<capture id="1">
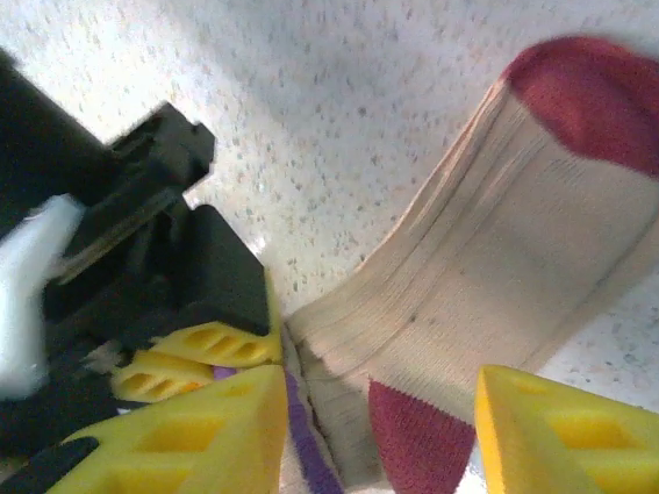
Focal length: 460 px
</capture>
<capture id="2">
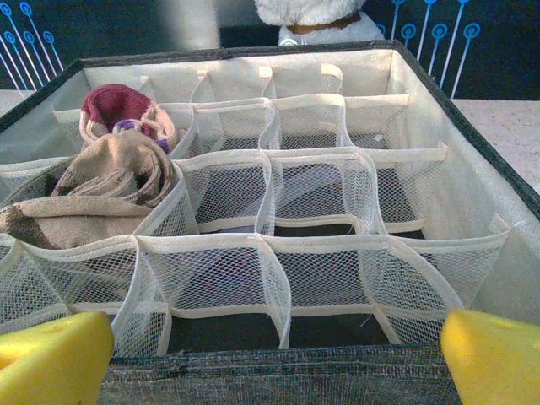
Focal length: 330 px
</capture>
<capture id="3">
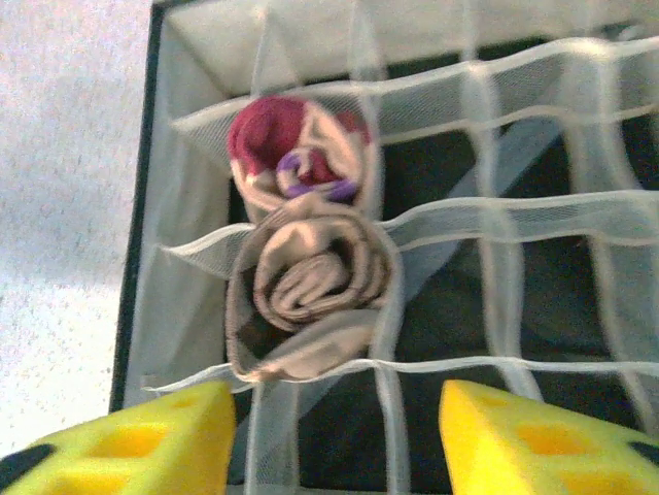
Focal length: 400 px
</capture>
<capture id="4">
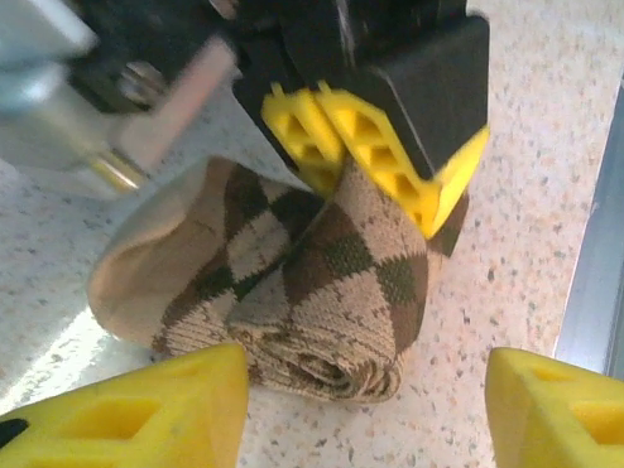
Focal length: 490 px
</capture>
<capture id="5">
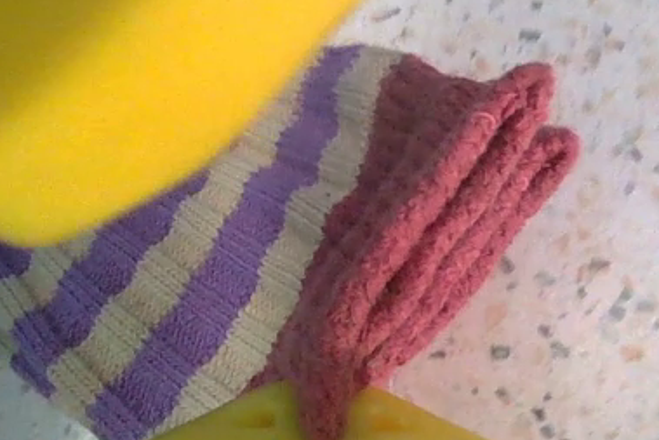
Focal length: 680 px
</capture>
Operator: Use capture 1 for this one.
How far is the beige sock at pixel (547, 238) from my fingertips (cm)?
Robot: 10.9 cm
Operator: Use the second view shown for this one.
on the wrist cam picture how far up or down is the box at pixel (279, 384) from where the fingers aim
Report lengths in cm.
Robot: down 2.7 cm
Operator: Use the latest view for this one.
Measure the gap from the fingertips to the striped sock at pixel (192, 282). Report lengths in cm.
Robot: 3.7 cm
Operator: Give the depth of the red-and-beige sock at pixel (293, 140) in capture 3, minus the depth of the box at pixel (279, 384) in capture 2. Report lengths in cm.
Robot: 11.7 cm
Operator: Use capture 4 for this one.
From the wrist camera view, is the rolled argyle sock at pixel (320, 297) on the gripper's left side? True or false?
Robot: true
